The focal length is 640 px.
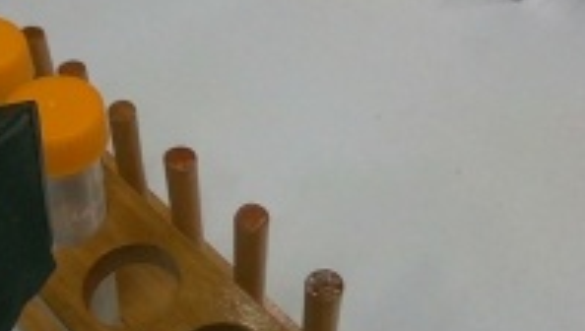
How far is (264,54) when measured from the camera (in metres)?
0.345

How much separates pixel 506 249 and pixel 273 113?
0.124m

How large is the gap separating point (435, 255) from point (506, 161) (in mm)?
66

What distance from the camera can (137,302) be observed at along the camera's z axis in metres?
0.161

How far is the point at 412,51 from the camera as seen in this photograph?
350mm

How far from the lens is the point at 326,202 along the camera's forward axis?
280 mm

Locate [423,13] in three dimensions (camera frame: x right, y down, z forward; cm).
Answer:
(7.8, -9.1, 37.4)

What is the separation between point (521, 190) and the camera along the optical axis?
0.942 ft

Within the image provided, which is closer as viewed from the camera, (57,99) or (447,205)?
(57,99)

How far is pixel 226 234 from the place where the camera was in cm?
26.8

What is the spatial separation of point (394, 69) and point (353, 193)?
0.291 ft

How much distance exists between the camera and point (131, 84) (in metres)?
0.327

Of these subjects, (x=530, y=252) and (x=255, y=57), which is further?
(x=255, y=57)

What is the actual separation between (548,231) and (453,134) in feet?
0.208

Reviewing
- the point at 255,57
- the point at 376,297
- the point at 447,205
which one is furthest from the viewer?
the point at 255,57

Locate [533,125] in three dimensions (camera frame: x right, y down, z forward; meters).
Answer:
(0.119, -0.020, 0.314)

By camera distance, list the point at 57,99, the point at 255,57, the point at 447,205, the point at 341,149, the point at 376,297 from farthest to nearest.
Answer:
1. the point at 255,57
2. the point at 341,149
3. the point at 447,205
4. the point at 376,297
5. the point at 57,99

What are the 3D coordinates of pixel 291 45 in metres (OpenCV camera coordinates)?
(-0.001, -0.067, 0.351)

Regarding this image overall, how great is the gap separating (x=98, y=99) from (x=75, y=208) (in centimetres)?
2.7

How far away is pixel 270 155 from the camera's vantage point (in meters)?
0.297

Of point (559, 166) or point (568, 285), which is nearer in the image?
point (568, 285)

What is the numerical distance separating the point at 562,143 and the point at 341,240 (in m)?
0.124

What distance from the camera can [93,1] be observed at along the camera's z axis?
37.2 cm
